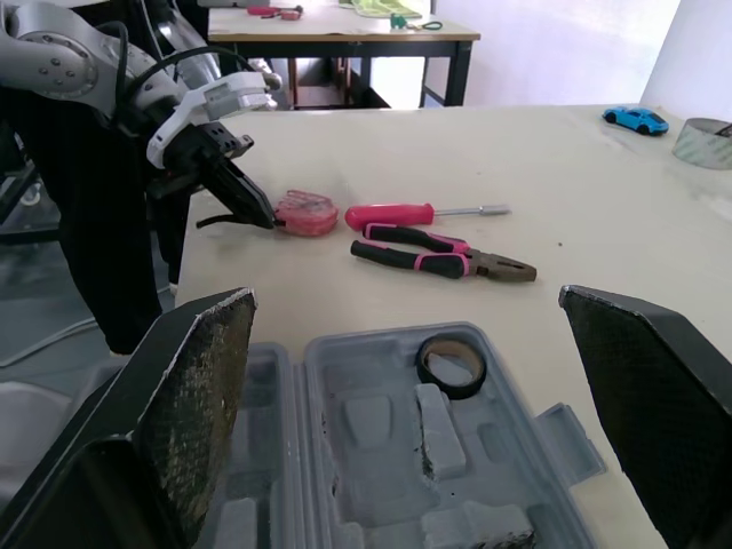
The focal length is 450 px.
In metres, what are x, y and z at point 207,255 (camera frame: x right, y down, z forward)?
(-0.135, -0.017, 0.385)

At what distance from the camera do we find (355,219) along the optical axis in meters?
0.41

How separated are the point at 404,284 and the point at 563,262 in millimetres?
148

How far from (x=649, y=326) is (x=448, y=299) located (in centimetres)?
28.0

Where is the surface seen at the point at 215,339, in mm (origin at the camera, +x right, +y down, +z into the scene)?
(-26, 11, 78)

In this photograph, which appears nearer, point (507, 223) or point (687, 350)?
point (687, 350)

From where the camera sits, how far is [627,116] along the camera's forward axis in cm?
69.6

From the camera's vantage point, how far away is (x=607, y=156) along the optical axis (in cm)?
61.2

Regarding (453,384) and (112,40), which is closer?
(453,384)

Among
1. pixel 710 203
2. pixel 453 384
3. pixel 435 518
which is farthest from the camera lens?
pixel 710 203

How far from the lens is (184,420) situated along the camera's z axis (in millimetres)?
65

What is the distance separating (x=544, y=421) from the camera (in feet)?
0.80

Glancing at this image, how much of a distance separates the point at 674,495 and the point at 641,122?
2.506 ft

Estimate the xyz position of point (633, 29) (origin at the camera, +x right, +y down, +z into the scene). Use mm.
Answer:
(508, -465, 842)

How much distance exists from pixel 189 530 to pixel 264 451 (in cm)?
17.8

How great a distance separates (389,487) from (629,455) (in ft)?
0.55

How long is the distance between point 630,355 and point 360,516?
17.1 centimetres

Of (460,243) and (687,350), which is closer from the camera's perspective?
(687,350)

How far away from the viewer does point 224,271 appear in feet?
1.21

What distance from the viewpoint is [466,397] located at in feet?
0.86

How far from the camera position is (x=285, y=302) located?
34.3 cm

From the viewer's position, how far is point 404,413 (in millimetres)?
255

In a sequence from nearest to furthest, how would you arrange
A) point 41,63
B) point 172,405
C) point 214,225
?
point 172,405 → point 41,63 → point 214,225
